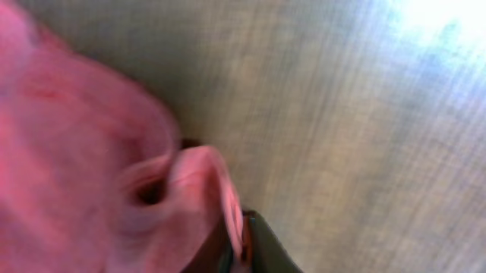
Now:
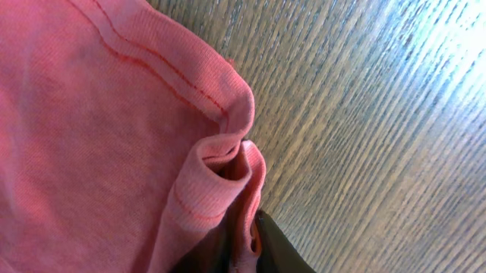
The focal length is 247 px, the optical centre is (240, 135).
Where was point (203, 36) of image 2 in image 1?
[110, 65]
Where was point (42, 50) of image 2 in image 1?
out of view
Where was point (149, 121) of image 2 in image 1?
[81, 148]
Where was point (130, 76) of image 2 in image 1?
[55, 108]
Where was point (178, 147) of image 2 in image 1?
[110, 169]
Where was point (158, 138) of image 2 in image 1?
[91, 162]
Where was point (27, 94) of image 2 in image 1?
out of view
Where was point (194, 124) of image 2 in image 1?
[119, 146]
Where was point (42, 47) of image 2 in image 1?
out of view
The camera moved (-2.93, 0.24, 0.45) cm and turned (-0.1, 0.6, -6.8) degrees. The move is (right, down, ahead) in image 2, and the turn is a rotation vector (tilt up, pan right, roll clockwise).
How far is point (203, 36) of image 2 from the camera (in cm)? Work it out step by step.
Match in image 1: (110, 65)
Lens distortion: small
With the camera's turn undone = (110, 65) rotated by (0.1, -0.6, 6.8) degrees = (116, 49)
Parallax in x = 116 − 203 = -87 px
Pixels from centre = 116 − 240 = -124 px
Depth = (focal length × move right − pixels from centre × move ahead) / parallax = (247 × (-2.93) − (-124) × 0.45) / (-87) = (-723.71 − (-55.8)) / (-87) = -667.91 / (-87) = 7.7 cm
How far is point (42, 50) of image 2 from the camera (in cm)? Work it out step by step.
Match in image 1: out of view, so can't triangulate
Estimated depth ≈ 8.3 cm
